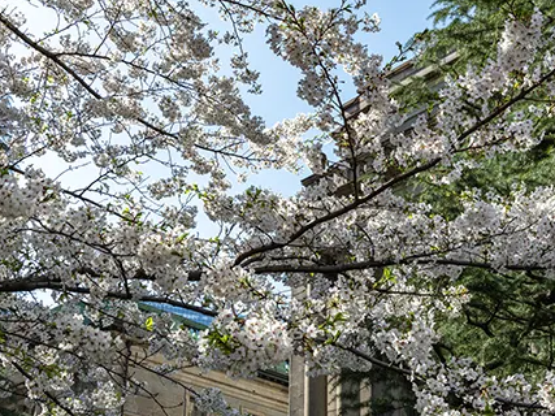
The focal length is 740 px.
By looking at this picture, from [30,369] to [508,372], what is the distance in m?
4.95

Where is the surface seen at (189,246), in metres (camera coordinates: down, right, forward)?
(0.23, -0.53, 4.41)

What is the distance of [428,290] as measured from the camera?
7272 millimetres

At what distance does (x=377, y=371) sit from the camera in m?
8.99

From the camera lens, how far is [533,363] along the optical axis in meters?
7.70

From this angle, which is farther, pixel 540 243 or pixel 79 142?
pixel 79 142

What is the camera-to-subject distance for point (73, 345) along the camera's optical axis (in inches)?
175

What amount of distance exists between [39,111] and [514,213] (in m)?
4.30

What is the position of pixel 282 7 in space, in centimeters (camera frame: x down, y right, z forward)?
(-124, 3, 458)

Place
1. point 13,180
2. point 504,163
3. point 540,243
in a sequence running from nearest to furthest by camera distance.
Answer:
point 13,180, point 540,243, point 504,163

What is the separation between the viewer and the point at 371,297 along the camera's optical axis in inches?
217

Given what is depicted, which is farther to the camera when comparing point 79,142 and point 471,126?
point 79,142

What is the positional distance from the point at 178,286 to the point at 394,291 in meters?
1.53

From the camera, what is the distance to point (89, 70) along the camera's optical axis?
7.06 meters

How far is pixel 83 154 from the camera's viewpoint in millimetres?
7807

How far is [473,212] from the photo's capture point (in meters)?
5.58

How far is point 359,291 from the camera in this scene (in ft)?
17.8

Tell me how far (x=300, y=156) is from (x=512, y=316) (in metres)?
3.24

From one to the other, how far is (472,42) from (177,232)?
291 inches

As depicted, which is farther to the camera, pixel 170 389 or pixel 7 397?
pixel 170 389

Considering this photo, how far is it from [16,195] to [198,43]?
328cm

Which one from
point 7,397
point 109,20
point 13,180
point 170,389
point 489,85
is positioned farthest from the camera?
point 170,389

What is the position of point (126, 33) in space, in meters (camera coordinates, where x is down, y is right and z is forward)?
(-1.70, -1.47, 7.19)
